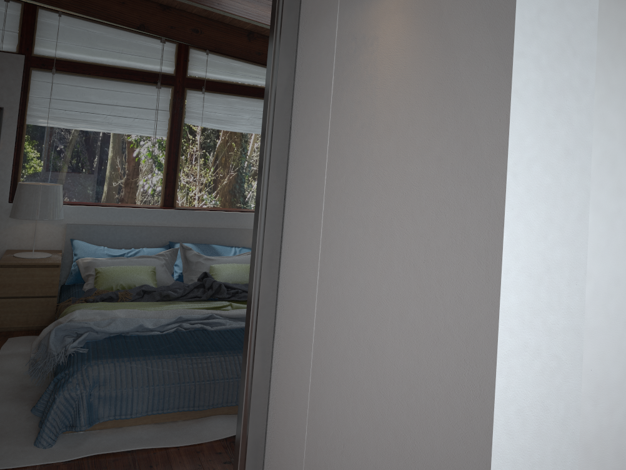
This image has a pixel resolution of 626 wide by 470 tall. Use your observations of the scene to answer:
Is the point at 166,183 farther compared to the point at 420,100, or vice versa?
the point at 166,183

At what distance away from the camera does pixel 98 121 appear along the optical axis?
496 centimetres

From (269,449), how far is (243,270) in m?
3.40

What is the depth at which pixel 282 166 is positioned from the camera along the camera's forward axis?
4.60 feet

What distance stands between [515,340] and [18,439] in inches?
108

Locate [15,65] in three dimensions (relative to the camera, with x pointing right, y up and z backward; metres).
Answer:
(-2.57, 1.45, -4.54)

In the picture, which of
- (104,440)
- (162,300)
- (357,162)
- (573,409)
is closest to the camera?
(573,409)

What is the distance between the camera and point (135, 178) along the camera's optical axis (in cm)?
523

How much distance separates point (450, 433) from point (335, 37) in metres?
0.80

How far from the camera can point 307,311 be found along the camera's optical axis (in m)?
1.28

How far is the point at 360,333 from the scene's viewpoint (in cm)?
106

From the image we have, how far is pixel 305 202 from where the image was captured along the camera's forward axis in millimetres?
1306

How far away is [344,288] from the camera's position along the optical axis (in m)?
1.12

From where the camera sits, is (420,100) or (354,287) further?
(354,287)

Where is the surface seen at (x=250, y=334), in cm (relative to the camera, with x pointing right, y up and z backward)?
(-16, -25, -147)

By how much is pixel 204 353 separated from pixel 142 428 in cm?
48

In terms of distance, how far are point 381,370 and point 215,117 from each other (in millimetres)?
4752

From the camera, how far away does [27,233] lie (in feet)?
15.8

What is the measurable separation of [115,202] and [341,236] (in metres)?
4.50

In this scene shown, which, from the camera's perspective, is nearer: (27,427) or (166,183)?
(27,427)

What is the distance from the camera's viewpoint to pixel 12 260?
432cm

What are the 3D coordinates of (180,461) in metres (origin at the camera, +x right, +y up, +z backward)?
(-0.61, -1.02, -2.74)

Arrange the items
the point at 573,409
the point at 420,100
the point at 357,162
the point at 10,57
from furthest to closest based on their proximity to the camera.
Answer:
1. the point at 10,57
2. the point at 357,162
3. the point at 420,100
4. the point at 573,409
